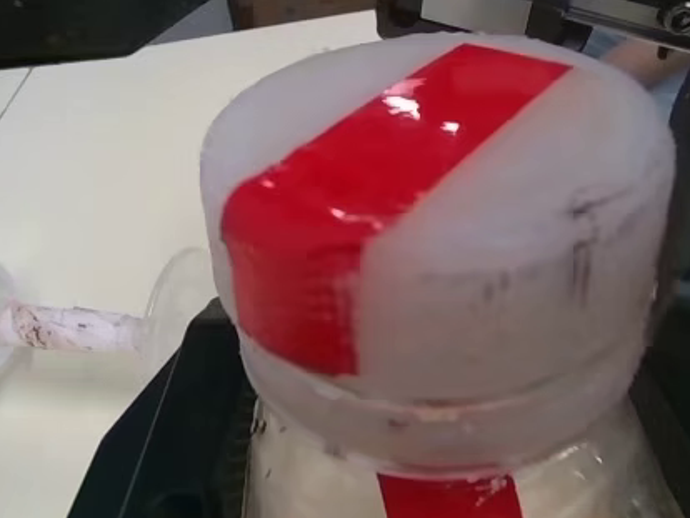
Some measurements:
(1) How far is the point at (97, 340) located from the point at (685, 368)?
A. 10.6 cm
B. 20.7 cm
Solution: B. 20.7 cm
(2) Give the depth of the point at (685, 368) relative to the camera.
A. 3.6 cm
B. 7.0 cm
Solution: B. 7.0 cm
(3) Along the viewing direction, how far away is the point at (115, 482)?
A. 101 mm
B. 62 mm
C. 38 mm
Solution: B. 62 mm
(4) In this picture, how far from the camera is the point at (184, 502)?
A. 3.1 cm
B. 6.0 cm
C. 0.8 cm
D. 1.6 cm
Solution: B. 6.0 cm
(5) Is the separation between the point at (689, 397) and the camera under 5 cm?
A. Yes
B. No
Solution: B. No
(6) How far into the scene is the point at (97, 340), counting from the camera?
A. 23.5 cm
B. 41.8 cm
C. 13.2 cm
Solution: A. 23.5 cm
